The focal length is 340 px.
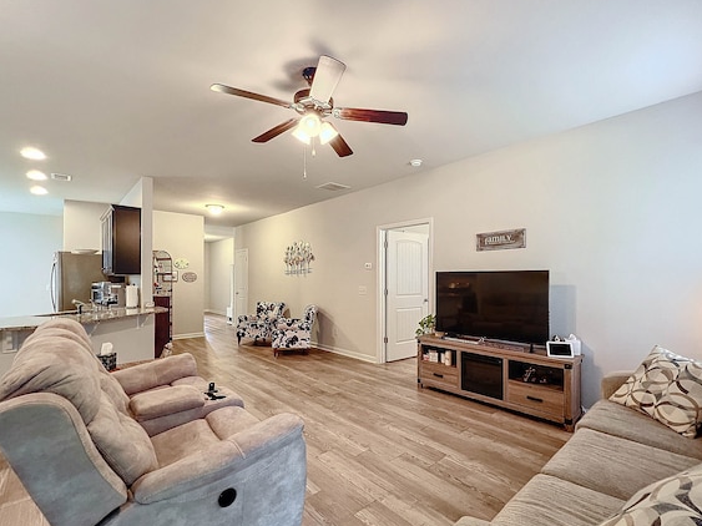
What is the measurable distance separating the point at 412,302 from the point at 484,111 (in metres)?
3.32

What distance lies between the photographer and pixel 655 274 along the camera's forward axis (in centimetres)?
273

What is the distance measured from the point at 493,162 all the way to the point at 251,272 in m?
6.38

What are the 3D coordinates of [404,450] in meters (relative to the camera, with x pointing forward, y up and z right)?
(2.57, -1.43, 0.41)

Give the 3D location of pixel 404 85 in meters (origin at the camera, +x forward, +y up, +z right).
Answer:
(2.54, 1.30, 0.40)

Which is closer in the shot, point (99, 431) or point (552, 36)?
point (99, 431)

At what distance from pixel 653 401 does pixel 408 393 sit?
2.35 m

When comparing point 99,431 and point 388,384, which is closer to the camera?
point 99,431

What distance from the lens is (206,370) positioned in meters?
4.93

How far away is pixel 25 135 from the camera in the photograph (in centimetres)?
355

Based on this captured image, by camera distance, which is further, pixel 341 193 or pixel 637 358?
pixel 341 193

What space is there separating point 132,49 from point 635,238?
398cm

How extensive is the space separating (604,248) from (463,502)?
2493 mm

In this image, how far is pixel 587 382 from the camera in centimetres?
306

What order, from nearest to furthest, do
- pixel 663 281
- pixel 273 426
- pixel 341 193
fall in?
pixel 273 426 → pixel 663 281 → pixel 341 193

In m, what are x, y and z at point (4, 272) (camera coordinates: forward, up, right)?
(7.32, -0.20, -6.93)

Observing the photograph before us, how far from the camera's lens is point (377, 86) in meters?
2.56

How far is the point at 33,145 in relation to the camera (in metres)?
3.81

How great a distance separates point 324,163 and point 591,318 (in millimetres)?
3323

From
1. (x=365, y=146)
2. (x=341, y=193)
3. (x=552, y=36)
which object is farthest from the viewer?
(x=341, y=193)

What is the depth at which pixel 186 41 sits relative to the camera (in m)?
2.14

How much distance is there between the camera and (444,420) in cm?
308

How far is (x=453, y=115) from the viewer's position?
2.99m
